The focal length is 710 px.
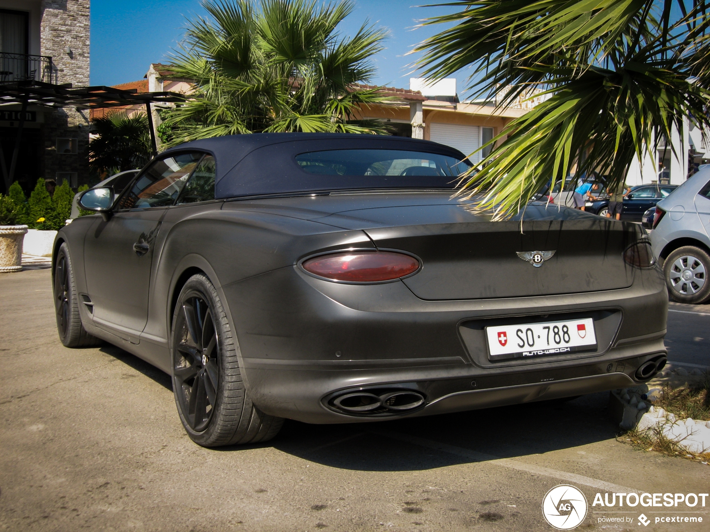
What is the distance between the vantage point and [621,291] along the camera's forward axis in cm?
301

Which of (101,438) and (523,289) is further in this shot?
(101,438)

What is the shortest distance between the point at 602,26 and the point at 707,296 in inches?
253

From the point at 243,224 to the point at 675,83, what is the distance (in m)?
1.91

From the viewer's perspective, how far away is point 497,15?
304cm

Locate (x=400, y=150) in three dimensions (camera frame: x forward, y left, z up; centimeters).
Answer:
(410, -26, 67)

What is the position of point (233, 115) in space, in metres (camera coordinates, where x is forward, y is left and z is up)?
(11.02, 1.88, 2.34)

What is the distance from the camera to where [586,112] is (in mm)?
2973

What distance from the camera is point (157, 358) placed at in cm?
378

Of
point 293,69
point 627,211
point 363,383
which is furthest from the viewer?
point 627,211

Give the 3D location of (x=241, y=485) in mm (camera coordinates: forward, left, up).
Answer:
(2818, 452, -873)

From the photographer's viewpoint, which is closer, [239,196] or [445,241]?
[445,241]

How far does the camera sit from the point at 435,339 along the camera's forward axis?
8.63 feet

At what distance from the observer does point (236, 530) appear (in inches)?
95.8

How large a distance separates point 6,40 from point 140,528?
80.3 feet

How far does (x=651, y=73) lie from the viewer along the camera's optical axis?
2910 millimetres

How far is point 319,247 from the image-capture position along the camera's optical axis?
2.62 meters

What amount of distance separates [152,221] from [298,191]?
95cm

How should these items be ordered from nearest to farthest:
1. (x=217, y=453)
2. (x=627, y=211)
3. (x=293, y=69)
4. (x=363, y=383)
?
1. (x=363, y=383)
2. (x=217, y=453)
3. (x=293, y=69)
4. (x=627, y=211)

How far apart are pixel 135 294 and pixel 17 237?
8127mm

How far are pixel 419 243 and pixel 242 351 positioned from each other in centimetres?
85

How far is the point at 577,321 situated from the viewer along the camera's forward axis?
114 inches

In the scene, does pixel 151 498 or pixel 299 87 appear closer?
pixel 151 498
